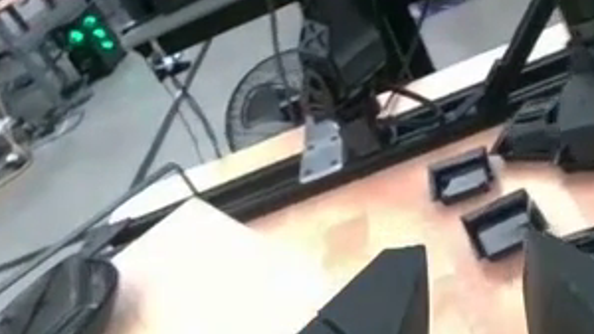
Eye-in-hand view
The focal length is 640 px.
What depth does the camera see point (452, 121) at? Answer in m. Round it.
Answer:
About 0.7m.
Tell me which of point (24, 248) and point (44, 40) is more distant from the lens.
Answer:
Point (44, 40).
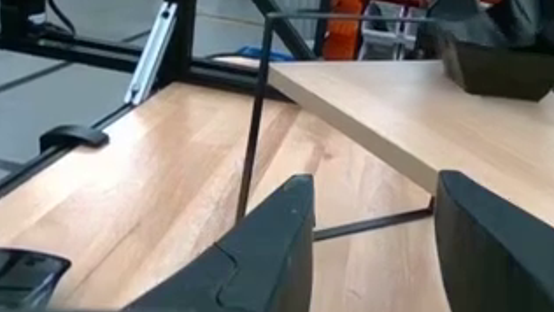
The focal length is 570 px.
What depth does the camera see point (78, 95) at? Answer in m. Round it.
Answer:
About 3.1m.
Tell me which of point (41, 200) and point (511, 291) is more distant from the lens.
Answer:
Point (41, 200).
